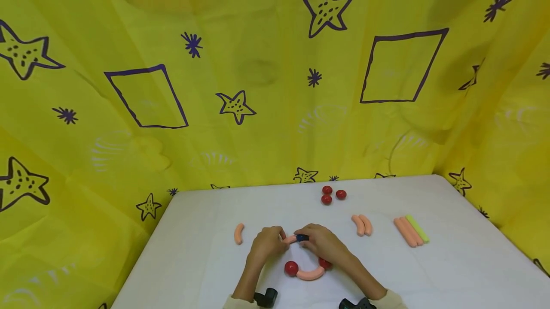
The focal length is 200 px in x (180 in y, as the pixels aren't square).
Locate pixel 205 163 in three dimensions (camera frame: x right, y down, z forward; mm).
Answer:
(-225, 34, 692)

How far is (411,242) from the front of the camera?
52.3 cm

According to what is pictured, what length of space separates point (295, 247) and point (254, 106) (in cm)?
44.2

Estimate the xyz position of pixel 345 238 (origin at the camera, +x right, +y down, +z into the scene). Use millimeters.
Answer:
(201, 256, 556)

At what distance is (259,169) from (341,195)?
292 mm

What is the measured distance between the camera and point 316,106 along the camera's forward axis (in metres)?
0.55

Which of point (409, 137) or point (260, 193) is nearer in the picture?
point (409, 137)

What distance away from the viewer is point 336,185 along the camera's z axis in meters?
0.73

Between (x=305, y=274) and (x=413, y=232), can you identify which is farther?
(x=413, y=232)

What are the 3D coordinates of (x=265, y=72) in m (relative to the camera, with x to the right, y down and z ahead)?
(-0.015, -0.215, 0.476)

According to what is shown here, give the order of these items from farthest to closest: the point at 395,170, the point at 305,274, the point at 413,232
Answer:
the point at 395,170, the point at 413,232, the point at 305,274

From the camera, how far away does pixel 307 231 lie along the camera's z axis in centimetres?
54.3

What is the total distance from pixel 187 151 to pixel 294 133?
1.137 ft

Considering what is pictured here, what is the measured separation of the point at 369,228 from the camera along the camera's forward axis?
56.7 cm

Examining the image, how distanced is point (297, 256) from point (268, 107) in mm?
449

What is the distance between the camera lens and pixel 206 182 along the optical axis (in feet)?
2.52

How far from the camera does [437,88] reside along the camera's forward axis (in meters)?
0.51

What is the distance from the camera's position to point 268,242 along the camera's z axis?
0.48 meters

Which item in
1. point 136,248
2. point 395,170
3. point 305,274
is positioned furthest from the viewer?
point 395,170

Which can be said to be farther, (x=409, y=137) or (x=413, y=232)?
(x=409, y=137)

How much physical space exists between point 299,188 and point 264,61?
1.583 ft

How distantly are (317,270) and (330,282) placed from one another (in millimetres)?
39

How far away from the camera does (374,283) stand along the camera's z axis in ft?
1.34
